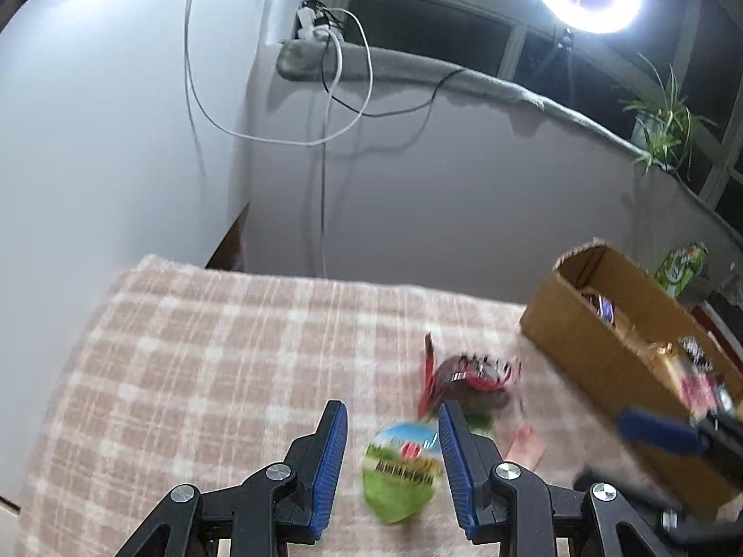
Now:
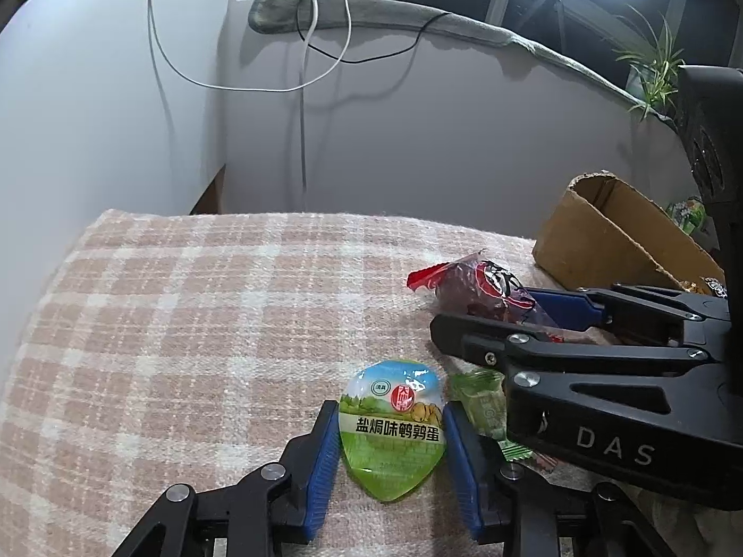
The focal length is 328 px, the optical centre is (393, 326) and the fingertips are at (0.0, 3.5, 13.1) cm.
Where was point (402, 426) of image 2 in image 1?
[406, 471]
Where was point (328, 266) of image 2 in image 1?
[347, 333]
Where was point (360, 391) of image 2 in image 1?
[376, 444]
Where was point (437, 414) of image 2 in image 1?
[436, 464]
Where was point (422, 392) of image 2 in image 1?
[426, 449]
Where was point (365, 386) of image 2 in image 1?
[381, 441]
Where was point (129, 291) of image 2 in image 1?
[177, 339]
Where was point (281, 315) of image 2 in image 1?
[309, 374]
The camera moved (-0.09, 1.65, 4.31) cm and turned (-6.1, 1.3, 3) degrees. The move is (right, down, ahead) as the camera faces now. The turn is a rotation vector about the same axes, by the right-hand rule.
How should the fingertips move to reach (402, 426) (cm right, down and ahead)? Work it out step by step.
In image 1: (406, 471)
Lens distortion: small
With the camera's turn undone = (406, 471) rotated by (6.1, -1.3, -3) degrees = (405, 430)
Parallax in y = 430 - 426 = 4 px, too small to triangulate
Depth by eye ≈ 11.1 cm
Right of the camera = (x - centre x) * depth / focal length = (402 - 393) * 11.1 / 328 = 0.3 cm
Down from the camera = (y - centre y) * depth / focal length = (426 - 326) * 11.1 / 328 = 3.4 cm
From the fingertips = (right, down, depth) - fingertips = (0.3, 3.4, 11.1) - (0.0, 3.5, 13.1) = (0.3, -0.1, -2.0) cm
If I closed now, would that point be between the fingertips? yes
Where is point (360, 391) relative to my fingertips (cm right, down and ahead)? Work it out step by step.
In image 1: (376, 444)
Lens distortion: too large to triangulate
Depth by eye ≈ 11.8 cm
Right of the camera = (x - centre x) * depth / focal length = (360 - 393) * 11.8 / 328 = -1.2 cm
Down from the camera = (y - centre y) * depth / focal length = (391 - 326) * 11.8 / 328 = 2.3 cm
From the fingertips = (right, down, depth) - fingertips = (-1.2, 2.3, 11.8) - (0.0, 3.5, 13.1) = (-1.2, -1.2, -1.3) cm
If I closed now, would that point be between the fingertips? maybe
